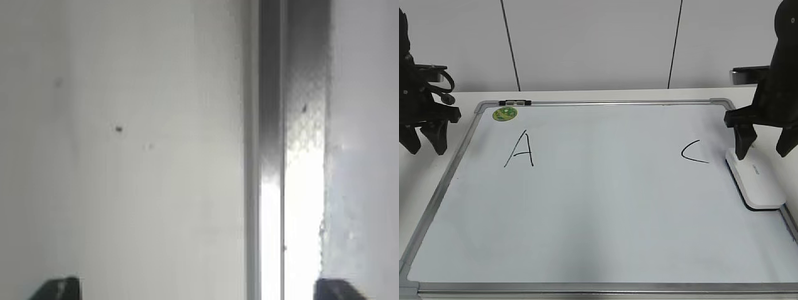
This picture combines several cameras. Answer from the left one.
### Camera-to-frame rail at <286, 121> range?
145mm

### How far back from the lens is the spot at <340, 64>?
140mm

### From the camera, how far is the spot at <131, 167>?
150mm

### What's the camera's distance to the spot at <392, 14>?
137mm

